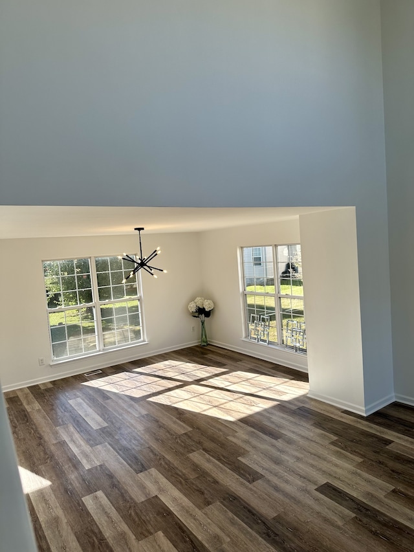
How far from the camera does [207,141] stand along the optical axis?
124 inches

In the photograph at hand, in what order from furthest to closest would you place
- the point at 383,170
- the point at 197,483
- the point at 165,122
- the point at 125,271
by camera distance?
1. the point at 125,271
2. the point at 383,170
3. the point at 197,483
4. the point at 165,122

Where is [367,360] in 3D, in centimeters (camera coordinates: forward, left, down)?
(453, -184, 97)

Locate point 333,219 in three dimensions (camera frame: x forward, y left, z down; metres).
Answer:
(4.55, -1.46, -0.65)

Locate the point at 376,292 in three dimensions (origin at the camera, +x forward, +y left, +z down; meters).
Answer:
(4.61, -1.98, 0.20)

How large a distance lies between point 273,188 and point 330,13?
2060 millimetres

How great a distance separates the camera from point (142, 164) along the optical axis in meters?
2.85

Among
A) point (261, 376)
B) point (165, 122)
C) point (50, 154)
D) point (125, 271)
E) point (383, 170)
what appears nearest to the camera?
point (50, 154)

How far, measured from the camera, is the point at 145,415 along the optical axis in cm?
500

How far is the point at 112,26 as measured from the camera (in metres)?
2.72

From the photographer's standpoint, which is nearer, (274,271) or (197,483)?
(197,483)

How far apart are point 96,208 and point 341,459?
3.16 meters

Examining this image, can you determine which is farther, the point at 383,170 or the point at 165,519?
the point at 383,170

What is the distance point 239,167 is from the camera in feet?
11.0

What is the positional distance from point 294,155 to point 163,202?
1.49m

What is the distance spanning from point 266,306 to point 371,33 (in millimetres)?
4033

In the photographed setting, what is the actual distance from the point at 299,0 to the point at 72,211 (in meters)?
3.01

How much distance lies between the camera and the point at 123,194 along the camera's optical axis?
9.11 feet

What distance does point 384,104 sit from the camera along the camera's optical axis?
15.1ft

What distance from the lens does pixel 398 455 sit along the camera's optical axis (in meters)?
3.73

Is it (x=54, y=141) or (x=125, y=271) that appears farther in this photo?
(x=125, y=271)

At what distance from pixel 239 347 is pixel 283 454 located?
3.47 m

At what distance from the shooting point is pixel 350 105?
4.23 metres
